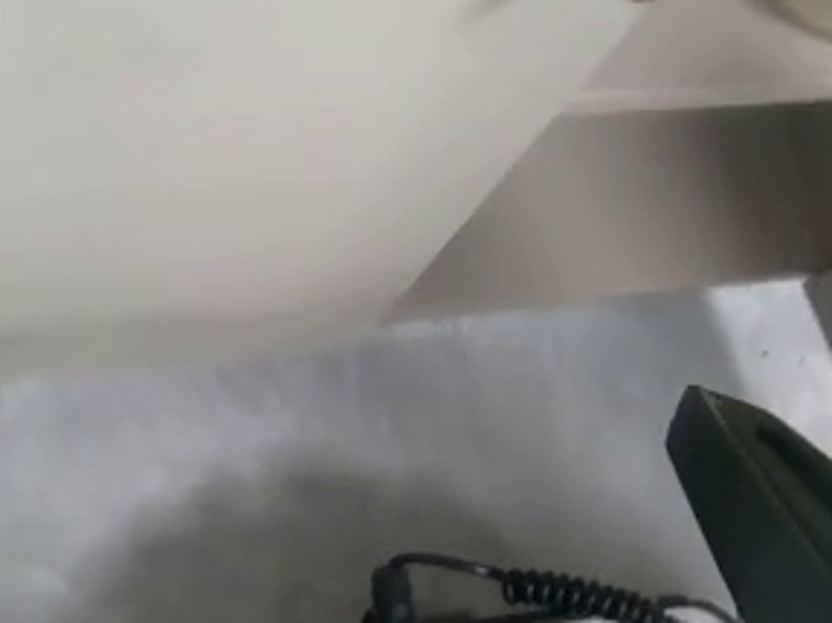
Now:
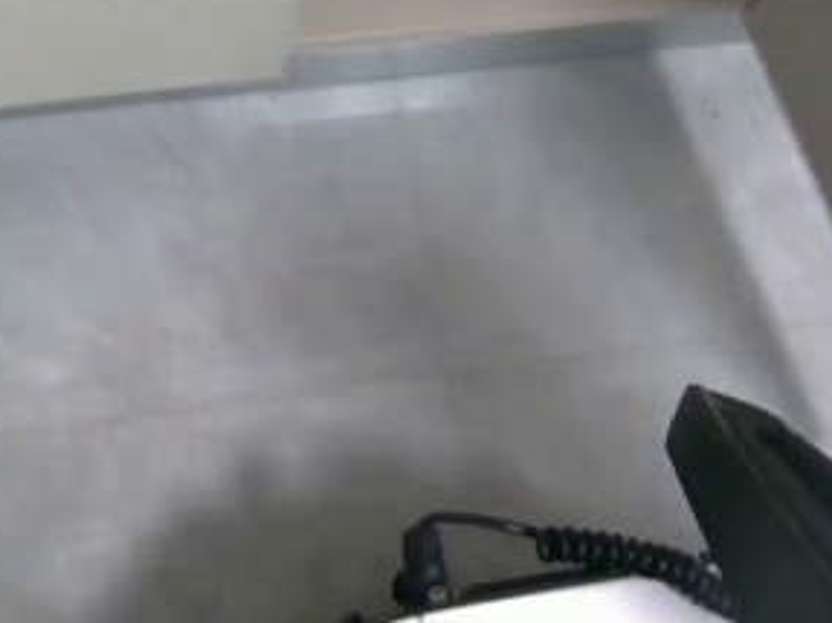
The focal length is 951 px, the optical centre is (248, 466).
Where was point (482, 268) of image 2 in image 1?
[539, 509]
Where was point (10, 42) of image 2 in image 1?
[98, 347]
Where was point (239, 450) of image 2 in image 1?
out of view
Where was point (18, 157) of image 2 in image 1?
[76, 397]
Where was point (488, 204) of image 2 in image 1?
[545, 443]
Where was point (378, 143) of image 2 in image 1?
[437, 381]
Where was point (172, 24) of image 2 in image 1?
[262, 327]
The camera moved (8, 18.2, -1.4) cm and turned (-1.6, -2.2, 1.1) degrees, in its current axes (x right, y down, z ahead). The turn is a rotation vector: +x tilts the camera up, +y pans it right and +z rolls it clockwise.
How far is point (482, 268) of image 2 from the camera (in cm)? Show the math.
Match in image 1: (539, 509)
Lens distortion: small
Without the rotation = (539, 509) rotated by (1.6, 2.2, -1.1) degrees = (580, 477)
Disparity in y = 477 - 268 = 209 px
Pixels from centre = 477 - 466 = 11 px
Depth = (focal length * move down - pixels from centre * move ahead) / disparity = (951 * 18.2 - 11 * (-1.4)) / 209 = (17308.2 - (-15.4)) / 209 = 17323.6 / 209 = 82.9 cm
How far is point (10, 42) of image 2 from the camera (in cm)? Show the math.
Match in image 1: (98, 347)
Lens distortion: small
Without the rotation = (98, 347) rotated by (1.6, 2.2, -1.1) degrees = (132, 323)
Disparity in y = 323 - 42 = 281 px
Pixels from centre = 323 - 466 = -143 px
Depth = (focal length * move down - pixels from centre * move ahead) / disparity = (951 * 18.2 - (-143) * (-1.4)) / 281 = (17308.2 - 200.2) / 281 = 17108 / 281 = 60.9 cm
